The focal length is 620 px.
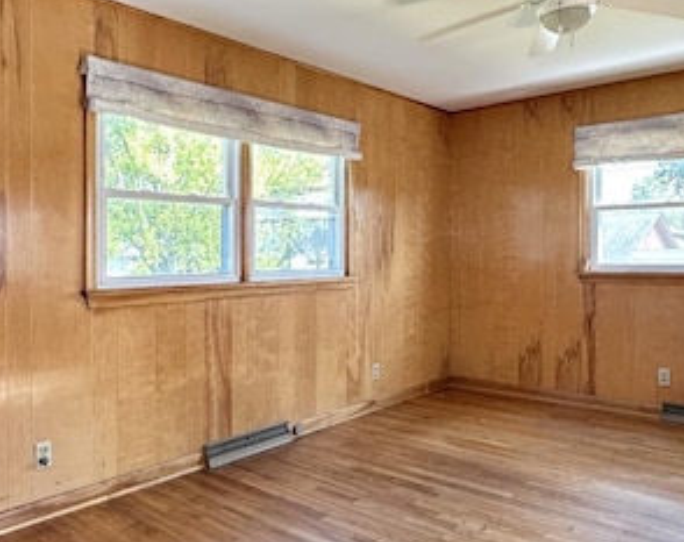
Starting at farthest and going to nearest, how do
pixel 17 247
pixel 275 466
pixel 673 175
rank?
pixel 673 175 > pixel 275 466 > pixel 17 247

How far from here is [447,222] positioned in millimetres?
5806

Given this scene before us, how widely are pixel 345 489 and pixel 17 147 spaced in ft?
7.68

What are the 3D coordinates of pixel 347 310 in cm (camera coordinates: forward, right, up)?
(472, 4, -31)

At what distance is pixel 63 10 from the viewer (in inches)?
118

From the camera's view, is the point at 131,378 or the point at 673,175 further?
the point at 673,175

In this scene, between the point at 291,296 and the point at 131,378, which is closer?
the point at 131,378

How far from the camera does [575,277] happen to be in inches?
198

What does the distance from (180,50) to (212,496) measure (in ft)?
8.02

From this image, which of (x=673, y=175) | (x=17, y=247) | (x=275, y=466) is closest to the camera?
(x=17, y=247)

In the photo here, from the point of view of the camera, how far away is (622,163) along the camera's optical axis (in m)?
4.75

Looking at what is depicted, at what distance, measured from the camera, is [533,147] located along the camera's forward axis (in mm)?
5249

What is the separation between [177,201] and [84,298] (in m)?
0.79

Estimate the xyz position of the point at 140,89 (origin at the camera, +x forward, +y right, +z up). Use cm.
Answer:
(324, -105, 94)

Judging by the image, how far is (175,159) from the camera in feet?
11.6

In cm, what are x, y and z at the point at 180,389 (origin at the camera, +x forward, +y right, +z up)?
(353, -93, -68)

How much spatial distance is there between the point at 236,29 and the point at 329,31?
0.54m

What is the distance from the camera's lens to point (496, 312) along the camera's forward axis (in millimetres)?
5495

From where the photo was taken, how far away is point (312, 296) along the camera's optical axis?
4.42 metres

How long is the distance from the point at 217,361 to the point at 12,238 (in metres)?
1.38

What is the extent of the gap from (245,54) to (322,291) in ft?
5.51

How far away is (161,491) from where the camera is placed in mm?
3273

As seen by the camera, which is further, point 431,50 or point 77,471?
point 431,50
